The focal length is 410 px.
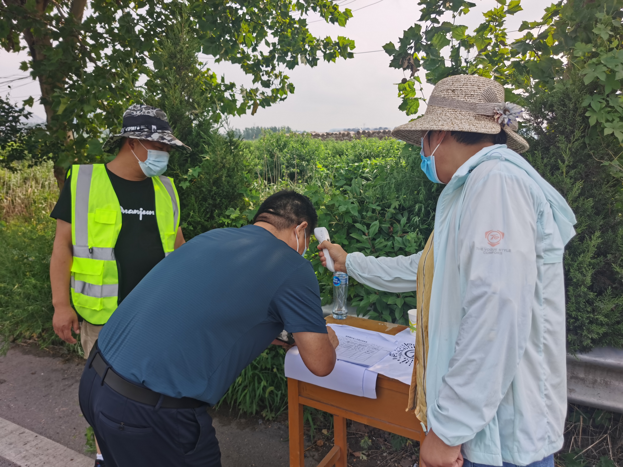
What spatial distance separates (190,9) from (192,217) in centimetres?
267

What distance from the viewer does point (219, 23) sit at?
4801mm

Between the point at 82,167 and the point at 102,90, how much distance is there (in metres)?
2.80

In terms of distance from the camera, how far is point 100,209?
101 inches

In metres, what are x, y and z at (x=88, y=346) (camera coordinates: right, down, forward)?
(-1.51, 0.77, 2.78)

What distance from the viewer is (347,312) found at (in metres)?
3.13

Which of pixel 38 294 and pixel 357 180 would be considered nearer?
pixel 357 180

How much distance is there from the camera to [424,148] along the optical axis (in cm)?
166

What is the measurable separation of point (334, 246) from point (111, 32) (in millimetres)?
4568

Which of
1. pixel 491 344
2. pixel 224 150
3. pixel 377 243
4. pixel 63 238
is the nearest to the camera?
pixel 491 344

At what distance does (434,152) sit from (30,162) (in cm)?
989

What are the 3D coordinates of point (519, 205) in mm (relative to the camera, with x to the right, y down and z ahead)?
(593, -79, 1173)

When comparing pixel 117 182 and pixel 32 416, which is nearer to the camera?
pixel 117 182

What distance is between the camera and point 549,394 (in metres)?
1.29

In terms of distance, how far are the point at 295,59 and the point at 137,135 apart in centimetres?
368

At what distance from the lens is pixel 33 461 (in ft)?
9.90

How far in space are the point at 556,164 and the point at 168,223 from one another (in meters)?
2.56

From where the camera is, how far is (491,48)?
9.81ft

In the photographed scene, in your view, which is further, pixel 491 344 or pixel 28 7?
pixel 28 7

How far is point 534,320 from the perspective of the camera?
4.05ft

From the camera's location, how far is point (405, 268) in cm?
232

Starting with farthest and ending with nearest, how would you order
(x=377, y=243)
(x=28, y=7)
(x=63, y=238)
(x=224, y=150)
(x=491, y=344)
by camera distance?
1. (x=28, y=7)
2. (x=224, y=150)
3. (x=377, y=243)
4. (x=63, y=238)
5. (x=491, y=344)

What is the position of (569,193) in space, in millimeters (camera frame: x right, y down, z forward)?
(1525, -234, 2432)
